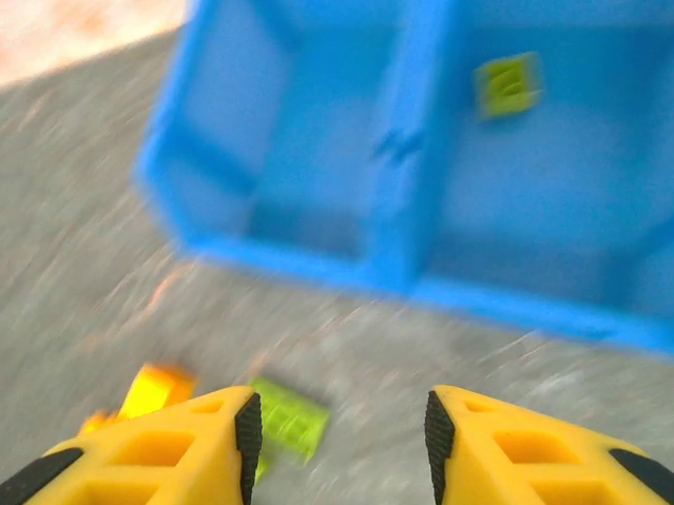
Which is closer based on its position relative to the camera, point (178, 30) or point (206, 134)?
point (206, 134)

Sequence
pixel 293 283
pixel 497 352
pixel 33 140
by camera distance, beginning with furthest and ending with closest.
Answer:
pixel 33 140, pixel 293 283, pixel 497 352

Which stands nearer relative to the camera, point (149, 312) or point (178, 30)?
point (149, 312)

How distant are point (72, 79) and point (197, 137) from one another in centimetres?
29.3

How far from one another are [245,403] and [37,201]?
0.458 meters

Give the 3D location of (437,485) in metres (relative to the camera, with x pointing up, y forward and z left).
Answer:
(-0.048, 0.085, -0.021)

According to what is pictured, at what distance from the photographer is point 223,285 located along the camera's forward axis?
33.7 centimetres

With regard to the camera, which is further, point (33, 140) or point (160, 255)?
point (33, 140)

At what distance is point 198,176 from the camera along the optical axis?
0.279 meters

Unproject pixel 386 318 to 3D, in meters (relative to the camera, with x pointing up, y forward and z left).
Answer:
(-0.047, 0.291, -0.035)

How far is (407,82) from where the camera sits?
201 millimetres

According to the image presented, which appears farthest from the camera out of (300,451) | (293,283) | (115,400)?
(115,400)

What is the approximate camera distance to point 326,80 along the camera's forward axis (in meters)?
0.347

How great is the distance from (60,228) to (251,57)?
26.1cm

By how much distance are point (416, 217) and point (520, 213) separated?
0.105m

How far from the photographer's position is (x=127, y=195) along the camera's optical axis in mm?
390

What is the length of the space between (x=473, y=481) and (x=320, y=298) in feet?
0.814

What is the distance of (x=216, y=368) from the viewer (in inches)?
12.68

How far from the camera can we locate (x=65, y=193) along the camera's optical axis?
41.5 cm

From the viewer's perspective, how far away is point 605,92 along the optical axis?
27.7cm

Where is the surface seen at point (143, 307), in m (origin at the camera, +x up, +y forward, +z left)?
(-0.047, 0.355, 0.166)

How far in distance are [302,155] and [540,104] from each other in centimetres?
18.2

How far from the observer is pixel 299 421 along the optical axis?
282mm
